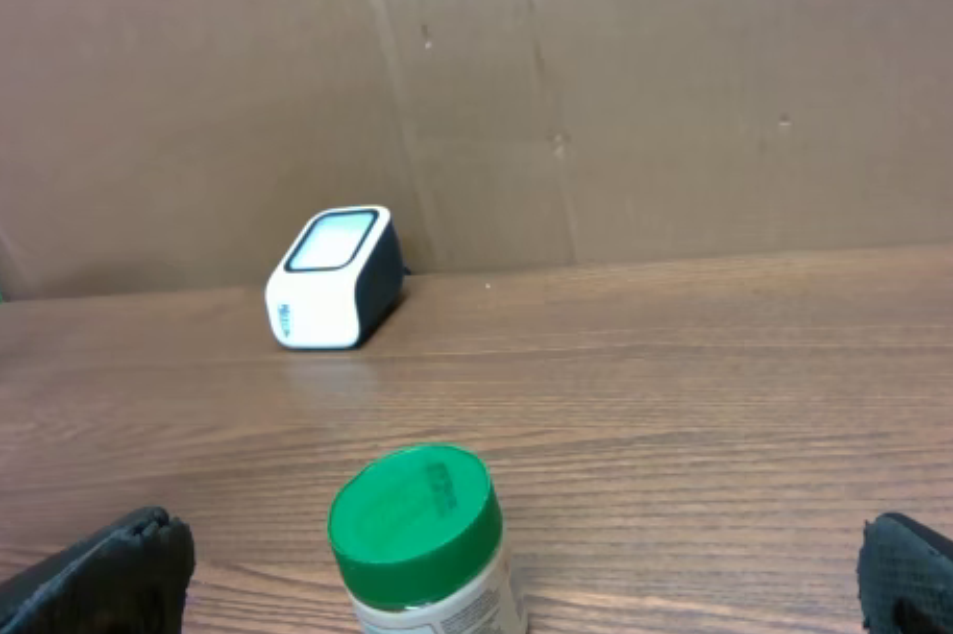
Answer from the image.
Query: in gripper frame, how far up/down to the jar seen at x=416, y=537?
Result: 11.1 centimetres down.
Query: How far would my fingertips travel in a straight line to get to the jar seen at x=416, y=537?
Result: 16.6 centimetres.
